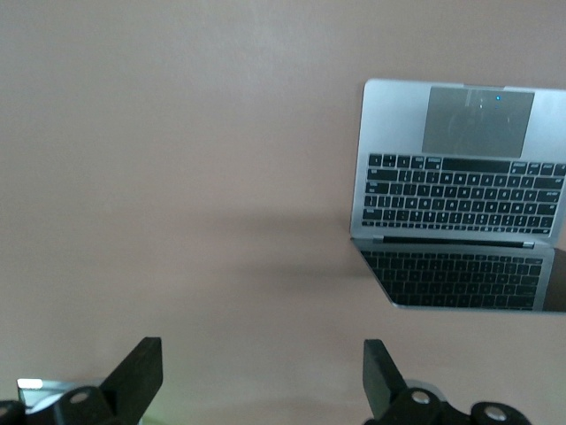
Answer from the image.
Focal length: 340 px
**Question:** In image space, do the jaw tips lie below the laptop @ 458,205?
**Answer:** Yep.

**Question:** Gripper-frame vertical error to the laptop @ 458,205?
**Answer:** Shift 5.0 cm up.

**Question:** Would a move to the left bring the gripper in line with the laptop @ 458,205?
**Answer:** nope

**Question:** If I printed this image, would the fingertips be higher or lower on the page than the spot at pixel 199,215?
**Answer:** In the image, the fingertips appear lower than the spot at pixel 199,215.

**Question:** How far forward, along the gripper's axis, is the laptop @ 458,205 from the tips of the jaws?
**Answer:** 31.3 cm or so.

